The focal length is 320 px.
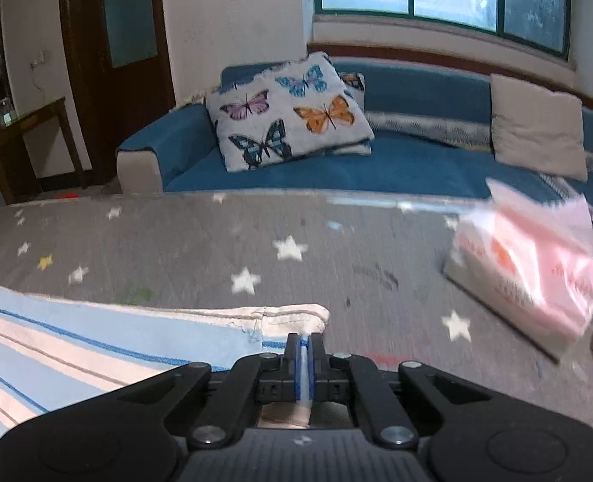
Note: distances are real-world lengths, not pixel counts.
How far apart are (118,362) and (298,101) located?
1.240m

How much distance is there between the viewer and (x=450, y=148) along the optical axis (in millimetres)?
1372

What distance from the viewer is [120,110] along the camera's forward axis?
1.952 metres

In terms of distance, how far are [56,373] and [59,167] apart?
276.2cm

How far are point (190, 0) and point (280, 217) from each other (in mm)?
1783

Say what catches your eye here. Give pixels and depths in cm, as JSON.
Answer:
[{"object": "table", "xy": [346, 241], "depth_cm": 27.5}, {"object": "blue sofa", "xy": [389, 167], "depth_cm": 117.4}, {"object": "pink plastic pack", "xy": [531, 267], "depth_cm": 16.8}, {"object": "butterfly cushion", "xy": [290, 111], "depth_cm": 121.0}]

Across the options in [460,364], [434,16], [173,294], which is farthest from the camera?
[434,16]

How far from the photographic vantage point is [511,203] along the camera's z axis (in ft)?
0.622

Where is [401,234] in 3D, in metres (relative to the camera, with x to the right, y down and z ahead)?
(0.095, -0.006, 0.279)

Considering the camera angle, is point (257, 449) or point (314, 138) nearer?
point (257, 449)

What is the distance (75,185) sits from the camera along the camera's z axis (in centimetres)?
216.2

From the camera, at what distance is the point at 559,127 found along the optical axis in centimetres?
112.0

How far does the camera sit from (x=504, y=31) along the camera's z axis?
5.290ft

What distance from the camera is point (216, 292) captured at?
0.233 meters

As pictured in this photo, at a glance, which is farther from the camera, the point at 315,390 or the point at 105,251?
the point at 105,251

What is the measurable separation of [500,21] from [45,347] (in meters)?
2.778

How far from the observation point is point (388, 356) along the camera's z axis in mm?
180

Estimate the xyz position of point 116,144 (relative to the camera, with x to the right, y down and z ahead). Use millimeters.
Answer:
(-1382, -760, 2112)
